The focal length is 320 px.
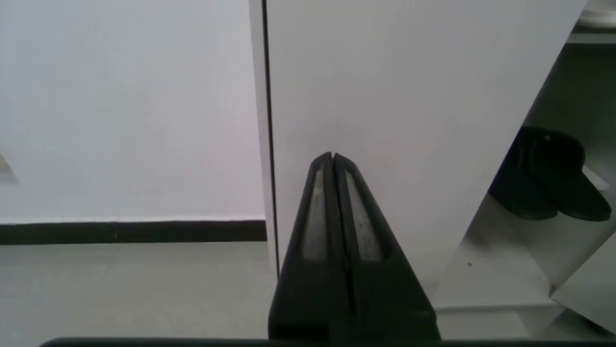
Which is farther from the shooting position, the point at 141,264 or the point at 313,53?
the point at 141,264

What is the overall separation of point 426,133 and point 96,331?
73.5 centimetres

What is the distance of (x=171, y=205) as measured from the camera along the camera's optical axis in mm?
753

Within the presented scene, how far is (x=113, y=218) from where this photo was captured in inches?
30.30

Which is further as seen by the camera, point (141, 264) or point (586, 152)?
point (141, 264)

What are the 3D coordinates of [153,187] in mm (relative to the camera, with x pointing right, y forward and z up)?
(-348, 719, -23)

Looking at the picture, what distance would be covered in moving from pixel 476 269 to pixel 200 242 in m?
0.64

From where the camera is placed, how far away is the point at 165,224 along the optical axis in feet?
2.54

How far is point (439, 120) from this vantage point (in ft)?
1.00

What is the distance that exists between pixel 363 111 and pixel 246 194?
1.629 ft

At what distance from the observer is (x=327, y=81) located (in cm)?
27.1

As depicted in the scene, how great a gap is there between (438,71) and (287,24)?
0.14 m

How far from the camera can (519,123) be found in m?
0.31

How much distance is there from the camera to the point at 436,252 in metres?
0.44

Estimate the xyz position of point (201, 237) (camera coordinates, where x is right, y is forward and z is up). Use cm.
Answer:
(-26.5, 80.1, -15.3)

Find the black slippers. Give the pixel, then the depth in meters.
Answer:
[549, 178], 0.465 meters

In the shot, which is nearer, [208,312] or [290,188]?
[290,188]

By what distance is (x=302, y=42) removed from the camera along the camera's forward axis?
24.9 centimetres
